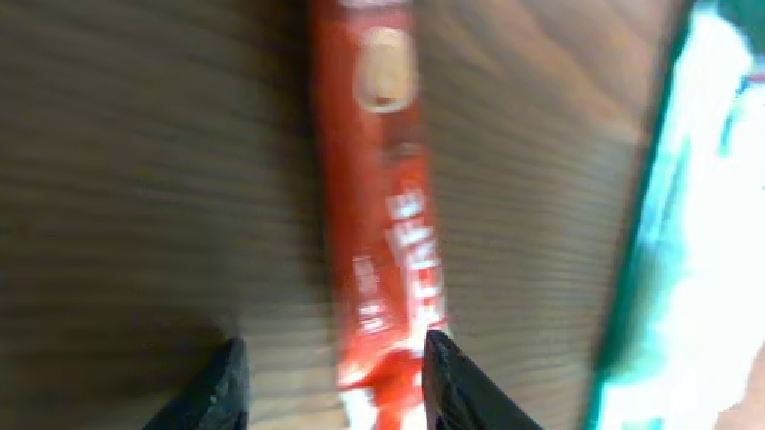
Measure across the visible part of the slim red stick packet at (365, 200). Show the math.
Physical span ≈ 2.1 cm
Endpoints: (326, 204), (427, 195)
Span in the image = √((427 − 326)² + (204 − 195)²) = 101 px
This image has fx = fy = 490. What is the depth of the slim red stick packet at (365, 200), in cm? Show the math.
Depth = focal length × physical span ÷ span in the image = 490 × 2.1 ÷ 101 = 10.2 cm
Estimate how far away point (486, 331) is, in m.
0.16
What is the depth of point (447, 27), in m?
0.12
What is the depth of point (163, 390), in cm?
8.9
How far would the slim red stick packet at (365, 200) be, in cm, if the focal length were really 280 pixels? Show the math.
Depth = focal length × physical span ÷ span in the image = 280 × 2.1 ÷ 101 = 5.8 cm
